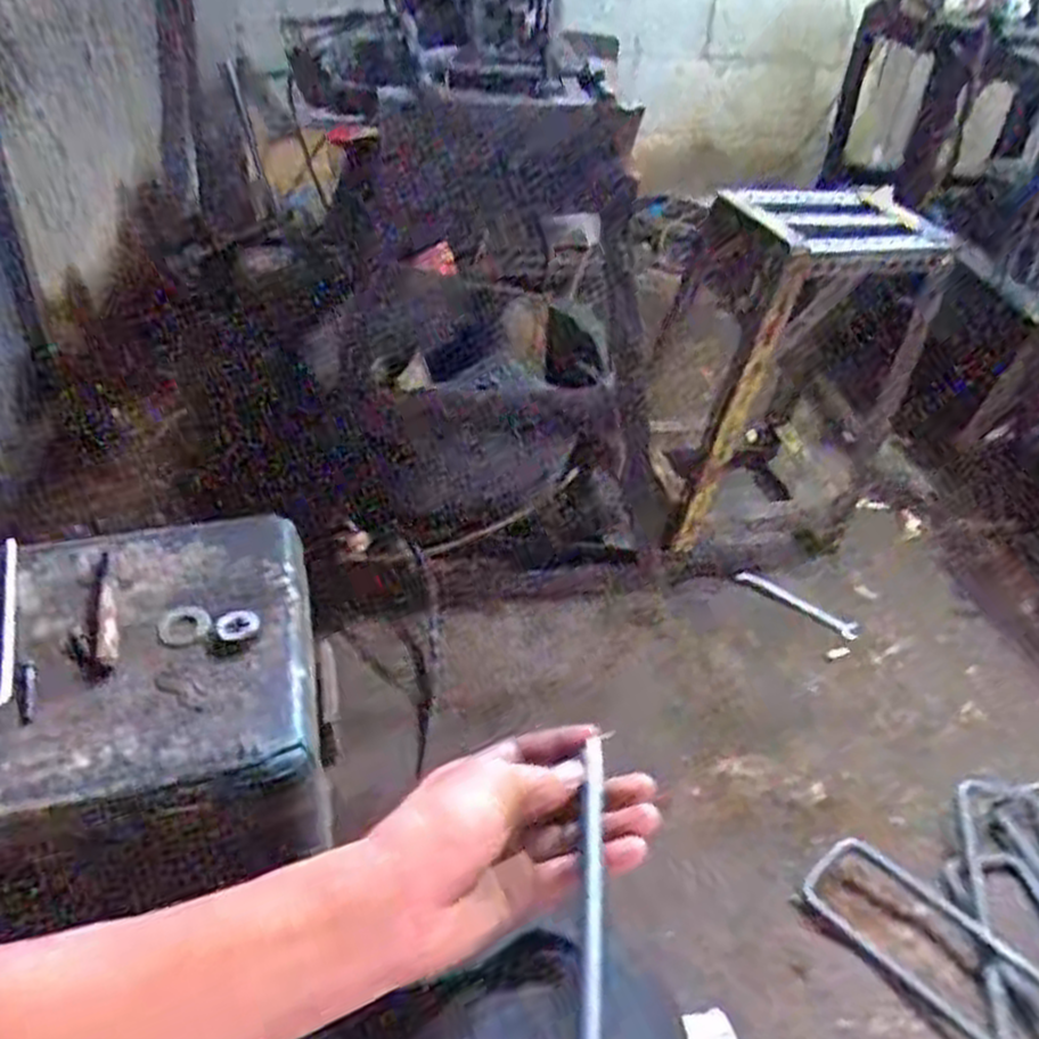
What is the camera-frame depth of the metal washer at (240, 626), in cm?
77.7
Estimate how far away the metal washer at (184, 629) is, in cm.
78.9
